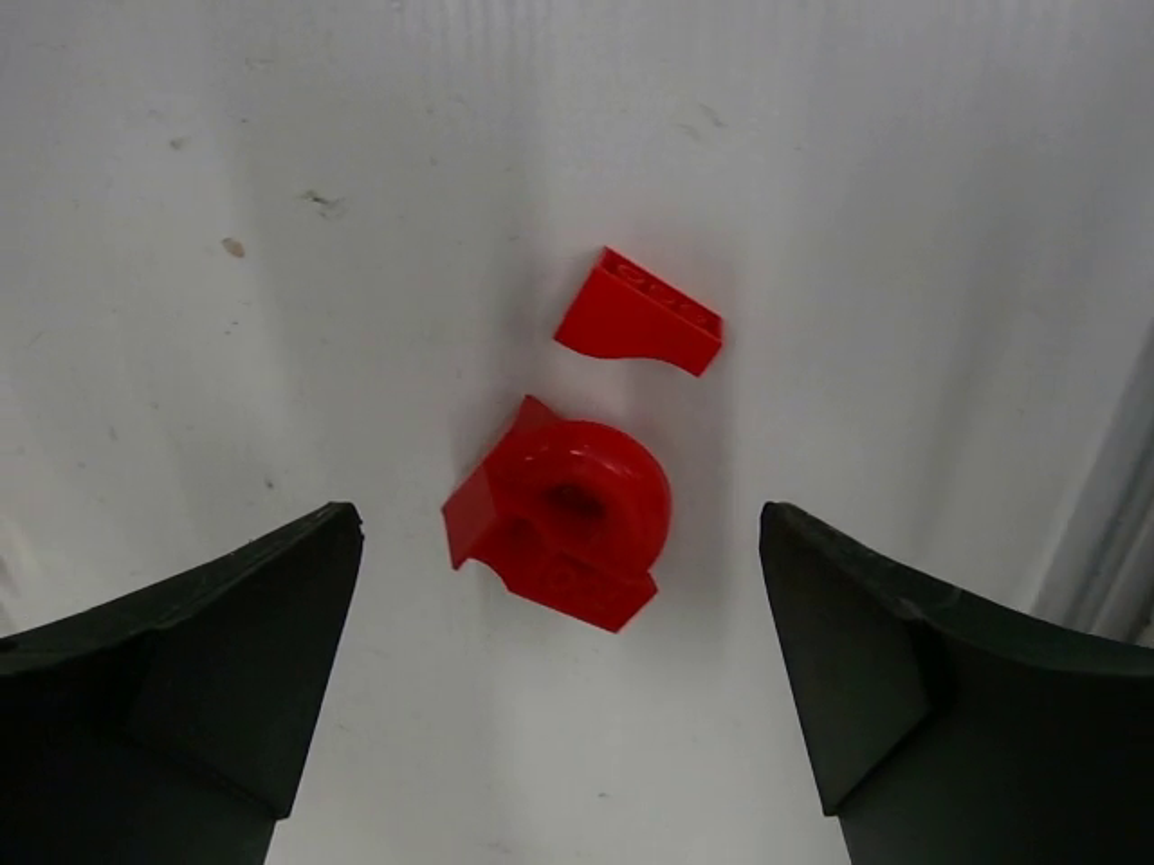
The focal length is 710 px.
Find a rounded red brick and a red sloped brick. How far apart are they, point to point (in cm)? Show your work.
Rounded red brick: pixel (563, 514), depth ~ 16.0 cm
Red sloped brick: pixel (639, 314), depth ~ 14.6 cm
Offset in the image plane ~ 4.6 cm
Depth offset = 16.0 - 14.6 = 1.4 cm
Distance = sqrt(offset in the image plane**2 + depth offset**2) = sqrt(4.6**2 + 1.4**2) = 4.8 cm
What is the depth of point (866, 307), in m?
0.15
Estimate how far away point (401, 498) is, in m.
0.20
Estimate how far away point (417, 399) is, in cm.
18.3
